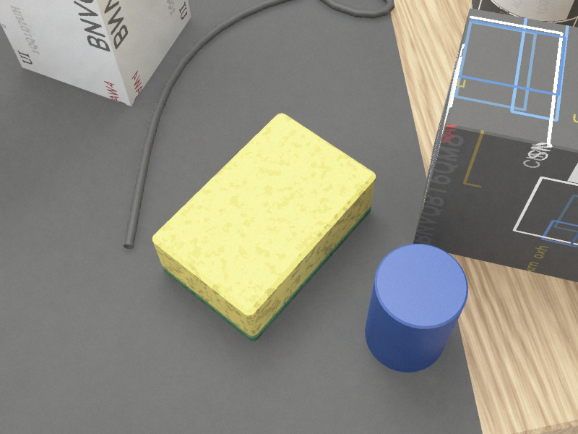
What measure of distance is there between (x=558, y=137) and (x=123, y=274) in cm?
20.9

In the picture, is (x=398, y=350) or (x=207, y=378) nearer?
(x=398, y=350)

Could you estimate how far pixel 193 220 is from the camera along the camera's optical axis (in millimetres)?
340

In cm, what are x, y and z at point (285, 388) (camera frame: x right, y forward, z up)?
(-0.1, 33.7, -7.7)

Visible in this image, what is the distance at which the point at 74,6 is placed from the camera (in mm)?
357

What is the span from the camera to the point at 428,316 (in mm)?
292

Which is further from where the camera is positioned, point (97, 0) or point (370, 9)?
point (370, 9)

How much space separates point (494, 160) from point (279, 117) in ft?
0.380

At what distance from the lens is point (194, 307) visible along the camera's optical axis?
0.357 meters

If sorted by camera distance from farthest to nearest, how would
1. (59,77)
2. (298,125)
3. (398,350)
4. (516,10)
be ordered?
(59,77) > (516,10) > (298,125) > (398,350)

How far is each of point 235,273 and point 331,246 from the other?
5.4 cm

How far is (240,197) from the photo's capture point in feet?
1.133

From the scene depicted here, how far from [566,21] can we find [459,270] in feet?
0.576

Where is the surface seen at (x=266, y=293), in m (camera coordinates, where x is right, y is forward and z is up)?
(-0.010, 0.322, -0.033)

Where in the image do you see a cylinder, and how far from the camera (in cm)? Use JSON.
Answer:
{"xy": [414, 307], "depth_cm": 29.4}

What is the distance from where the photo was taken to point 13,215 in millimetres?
383

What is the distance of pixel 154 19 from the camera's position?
40.5cm

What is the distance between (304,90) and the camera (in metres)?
0.420
